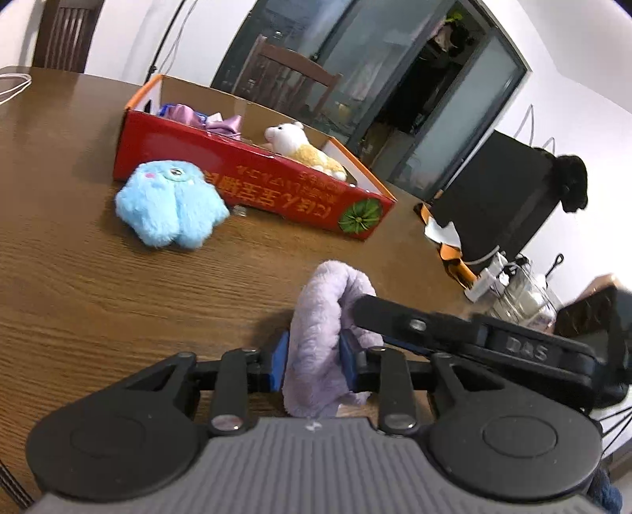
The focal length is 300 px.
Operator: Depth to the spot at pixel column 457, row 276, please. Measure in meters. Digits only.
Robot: 0.517
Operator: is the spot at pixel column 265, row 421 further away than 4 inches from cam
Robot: no
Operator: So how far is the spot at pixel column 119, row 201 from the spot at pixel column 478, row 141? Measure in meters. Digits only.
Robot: 3.011
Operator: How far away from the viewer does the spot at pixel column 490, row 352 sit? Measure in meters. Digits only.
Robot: 0.110
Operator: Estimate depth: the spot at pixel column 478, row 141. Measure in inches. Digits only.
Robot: 93.1
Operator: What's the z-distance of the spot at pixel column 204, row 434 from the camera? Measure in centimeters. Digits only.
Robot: 5.6
